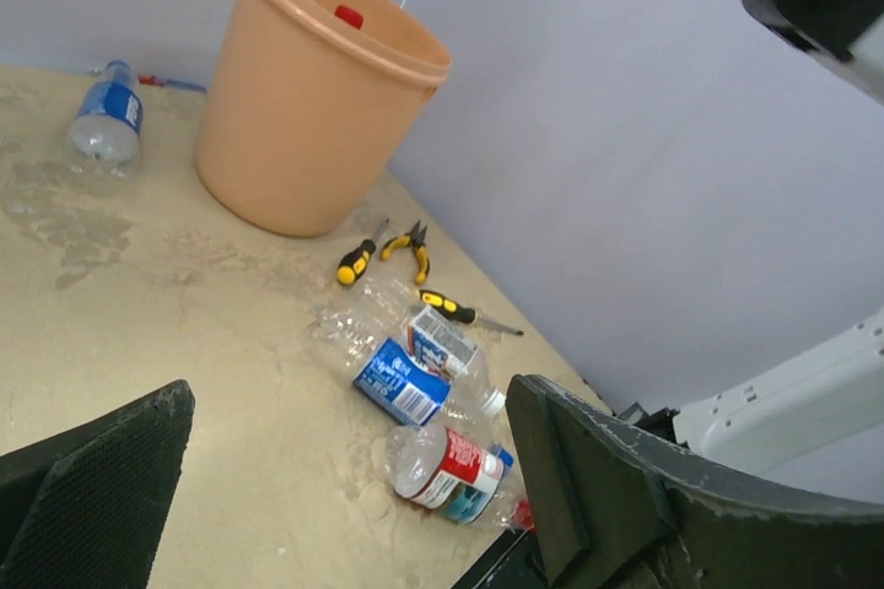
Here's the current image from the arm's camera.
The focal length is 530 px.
Q1. What is the depth value of the white cap?
[1] 27.8 centimetres
[2] 53.6 centimetres
[3] 103.5 centimetres
[4] 199.9 centimetres
A1. [2]

Q2. what's the side-to-side gap from the fingers to the white cap
[1] right: 11.5 centimetres
[2] left: 11.5 centimetres
A2. [1]

